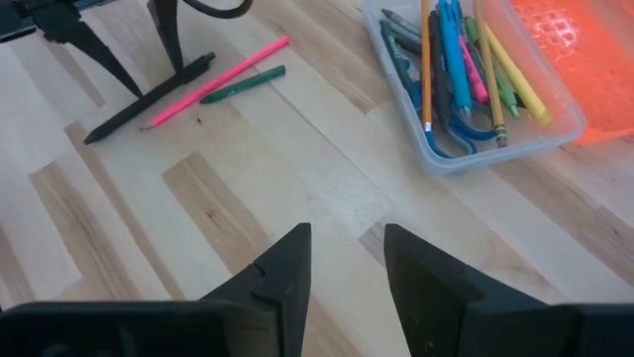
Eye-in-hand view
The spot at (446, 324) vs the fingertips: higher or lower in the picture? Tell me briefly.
The spot at (446, 324) is lower in the picture.
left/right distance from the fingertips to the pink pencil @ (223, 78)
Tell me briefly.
Around 10.4 centimetres left.
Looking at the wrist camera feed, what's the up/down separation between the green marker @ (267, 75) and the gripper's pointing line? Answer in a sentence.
That's 4.1 centimetres up, gripper frame.
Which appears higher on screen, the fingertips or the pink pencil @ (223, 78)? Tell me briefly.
The pink pencil @ (223, 78) is higher in the camera image.
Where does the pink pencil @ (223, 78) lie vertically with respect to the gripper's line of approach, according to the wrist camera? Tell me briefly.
A correction of 3.8 centimetres up.
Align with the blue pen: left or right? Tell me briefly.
Right, judging by the image.
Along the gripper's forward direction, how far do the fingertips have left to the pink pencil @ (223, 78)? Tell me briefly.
Approx. 23.4 centimetres.
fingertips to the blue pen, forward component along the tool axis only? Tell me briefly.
About 20.3 centimetres.
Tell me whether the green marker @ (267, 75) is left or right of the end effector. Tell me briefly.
Hmm, left.
